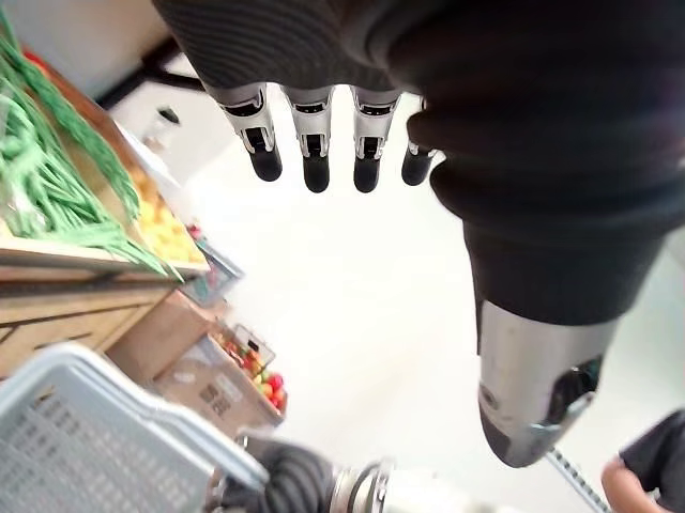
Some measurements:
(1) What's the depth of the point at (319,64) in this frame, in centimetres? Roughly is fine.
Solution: I'd say 8 centimetres.
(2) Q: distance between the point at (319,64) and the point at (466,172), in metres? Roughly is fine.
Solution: Roughly 0.05 metres in a straight line.
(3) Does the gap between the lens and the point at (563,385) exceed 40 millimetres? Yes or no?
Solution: Yes
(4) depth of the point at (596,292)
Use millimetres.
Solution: It's roughly 76 millimetres from the lens.
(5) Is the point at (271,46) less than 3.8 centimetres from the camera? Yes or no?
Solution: No
